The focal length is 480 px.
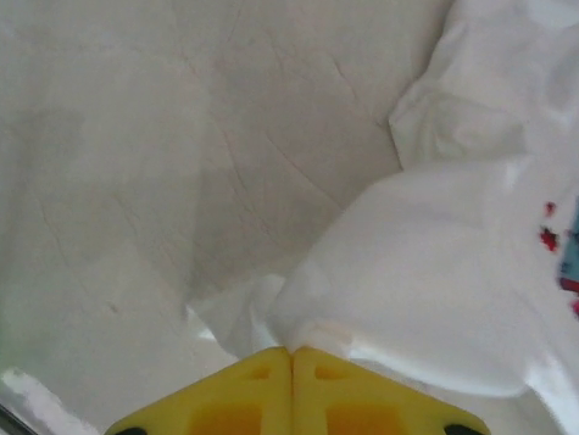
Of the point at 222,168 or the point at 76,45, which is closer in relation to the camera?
the point at 76,45

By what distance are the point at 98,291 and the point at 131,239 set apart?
25 millimetres

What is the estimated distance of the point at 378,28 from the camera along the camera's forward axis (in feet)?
0.806

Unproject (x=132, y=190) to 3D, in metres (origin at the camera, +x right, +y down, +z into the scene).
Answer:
(-0.066, -0.011, 0.202)

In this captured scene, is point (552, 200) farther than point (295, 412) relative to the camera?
Yes

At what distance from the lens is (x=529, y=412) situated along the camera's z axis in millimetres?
349

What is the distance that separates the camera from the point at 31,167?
7.21 inches

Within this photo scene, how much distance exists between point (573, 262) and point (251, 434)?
0.332m

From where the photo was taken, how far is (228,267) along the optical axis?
227 mm

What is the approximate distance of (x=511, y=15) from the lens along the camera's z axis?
285 millimetres

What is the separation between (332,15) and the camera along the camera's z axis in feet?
0.762

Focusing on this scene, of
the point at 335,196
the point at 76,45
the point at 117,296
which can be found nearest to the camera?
the point at 76,45

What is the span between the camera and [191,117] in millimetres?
209

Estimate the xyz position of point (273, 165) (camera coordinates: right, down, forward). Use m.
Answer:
(-0.008, -0.025, 0.230)

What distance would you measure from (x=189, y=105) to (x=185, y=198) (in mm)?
41

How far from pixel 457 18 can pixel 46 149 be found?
22.3 centimetres

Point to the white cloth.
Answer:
[491, 265]

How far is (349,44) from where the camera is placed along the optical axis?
23.9 cm
